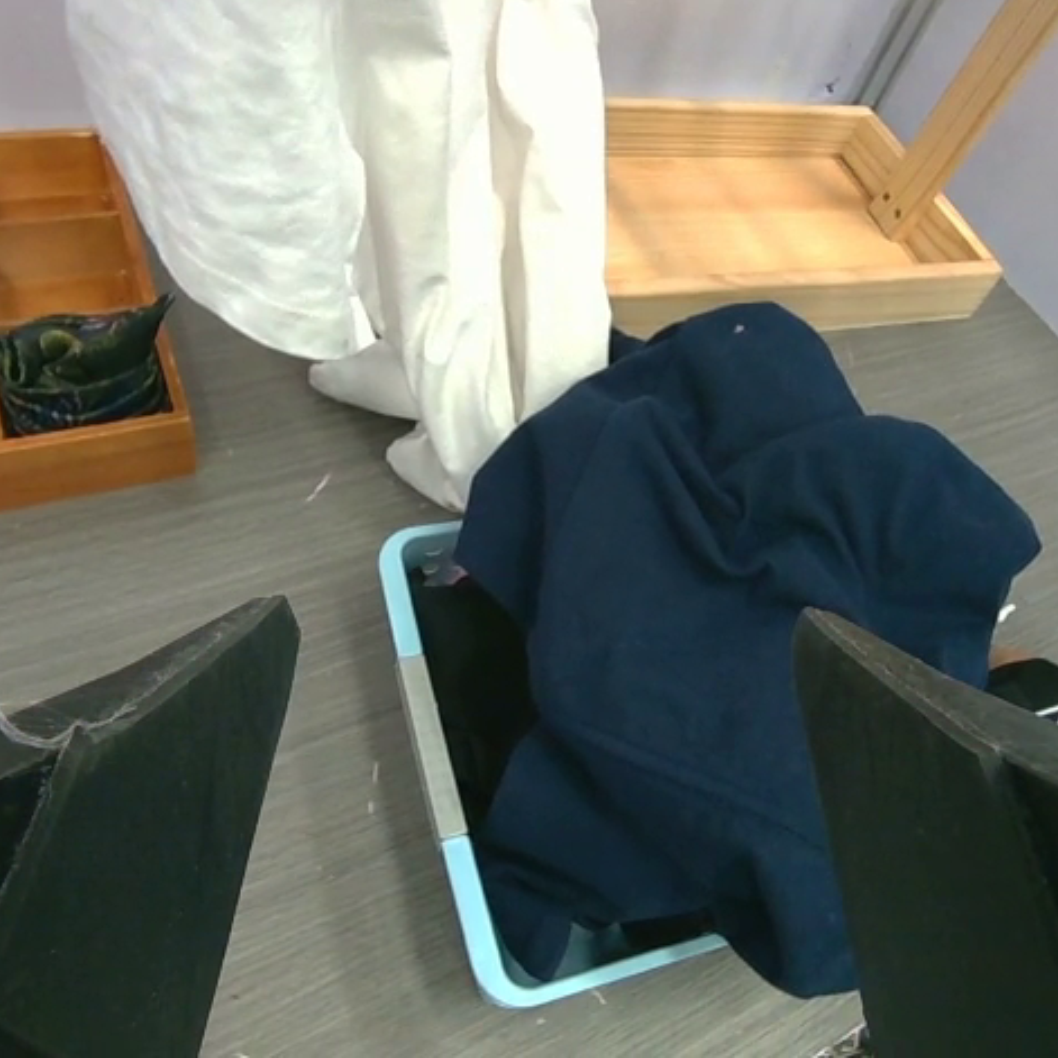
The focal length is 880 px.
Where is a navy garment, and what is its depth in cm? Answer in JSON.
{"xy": [706, 490], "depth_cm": 34.1}
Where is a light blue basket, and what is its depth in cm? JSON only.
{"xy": [403, 551], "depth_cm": 40.9}
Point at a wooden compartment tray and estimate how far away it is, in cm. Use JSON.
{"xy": [3, 183], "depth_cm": 57.1}
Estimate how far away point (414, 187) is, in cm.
40.7
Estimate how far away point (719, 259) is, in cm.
72.5
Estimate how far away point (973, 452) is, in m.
0.672
